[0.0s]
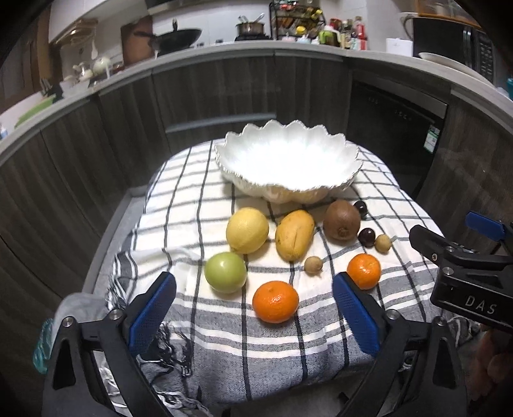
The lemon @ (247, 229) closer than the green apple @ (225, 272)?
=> No.
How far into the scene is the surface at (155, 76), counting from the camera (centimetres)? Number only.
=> 68.4
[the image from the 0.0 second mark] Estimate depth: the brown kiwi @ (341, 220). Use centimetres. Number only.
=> 24.9
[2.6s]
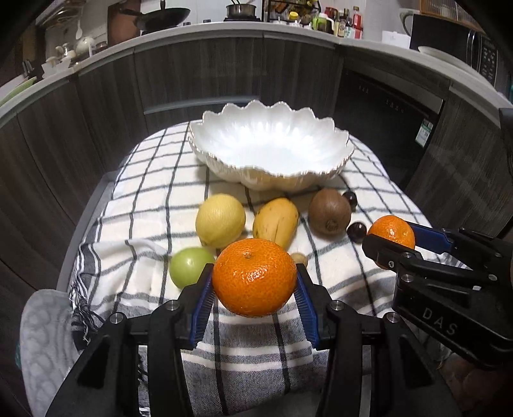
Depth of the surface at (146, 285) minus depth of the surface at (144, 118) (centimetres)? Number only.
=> -61.3
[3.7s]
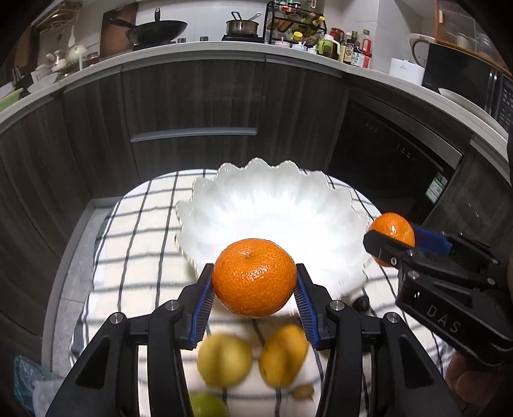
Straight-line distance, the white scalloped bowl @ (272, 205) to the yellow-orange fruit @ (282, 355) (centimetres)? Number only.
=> 25.9
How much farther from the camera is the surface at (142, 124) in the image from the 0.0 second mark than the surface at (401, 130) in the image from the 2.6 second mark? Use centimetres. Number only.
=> 36.9
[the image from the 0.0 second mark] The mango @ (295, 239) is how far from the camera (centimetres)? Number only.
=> 24.8
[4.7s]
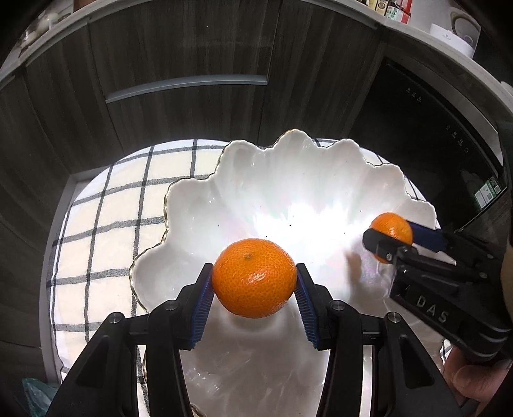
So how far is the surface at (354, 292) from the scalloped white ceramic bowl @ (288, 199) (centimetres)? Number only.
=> 11.7
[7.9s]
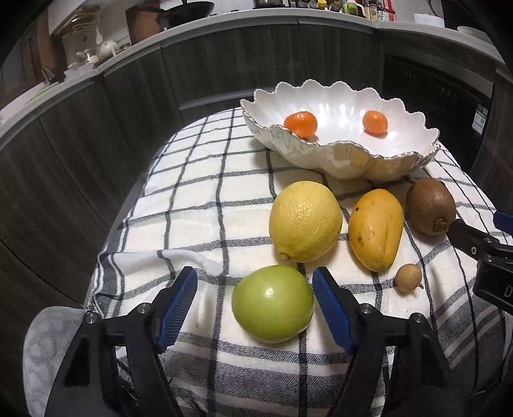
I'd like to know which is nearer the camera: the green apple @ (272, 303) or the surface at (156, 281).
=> green apple @ (272, 303)
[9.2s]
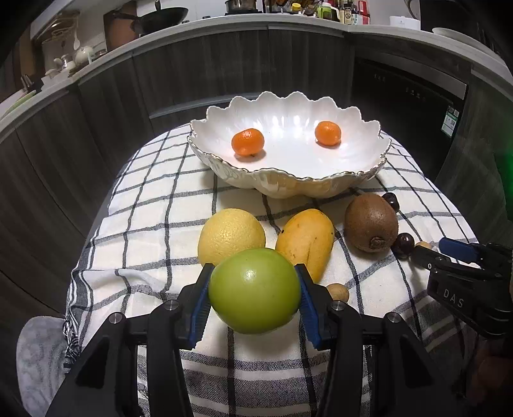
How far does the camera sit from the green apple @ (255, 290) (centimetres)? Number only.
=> 8.1
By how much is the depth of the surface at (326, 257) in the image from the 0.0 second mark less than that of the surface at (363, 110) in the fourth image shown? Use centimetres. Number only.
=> 37.6
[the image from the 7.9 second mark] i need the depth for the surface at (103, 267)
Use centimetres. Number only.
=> 16.6
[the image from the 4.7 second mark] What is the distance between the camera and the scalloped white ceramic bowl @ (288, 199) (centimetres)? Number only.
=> 19.7
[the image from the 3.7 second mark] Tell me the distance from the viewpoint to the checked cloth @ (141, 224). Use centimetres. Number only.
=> 31.1
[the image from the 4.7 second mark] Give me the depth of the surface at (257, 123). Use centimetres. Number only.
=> 71.9
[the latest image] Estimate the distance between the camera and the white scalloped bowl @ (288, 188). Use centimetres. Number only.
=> 18.0
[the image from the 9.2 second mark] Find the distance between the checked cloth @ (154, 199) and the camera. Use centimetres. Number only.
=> 25.2
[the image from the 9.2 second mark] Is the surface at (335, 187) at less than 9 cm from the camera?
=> No.
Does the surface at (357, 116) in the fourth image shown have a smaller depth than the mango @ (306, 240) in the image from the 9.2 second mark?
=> No.
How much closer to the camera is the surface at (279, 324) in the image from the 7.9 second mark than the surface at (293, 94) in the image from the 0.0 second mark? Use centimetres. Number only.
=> 74.7
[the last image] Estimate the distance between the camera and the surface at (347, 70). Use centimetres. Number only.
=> 67.4
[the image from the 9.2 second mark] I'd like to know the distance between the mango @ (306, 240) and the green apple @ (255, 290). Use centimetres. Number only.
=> 8.8
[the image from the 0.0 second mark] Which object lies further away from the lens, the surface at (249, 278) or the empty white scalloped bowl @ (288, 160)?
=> empty white scalloped bowl @ (288, 160)
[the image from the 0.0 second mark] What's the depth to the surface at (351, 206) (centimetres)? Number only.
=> 26.3
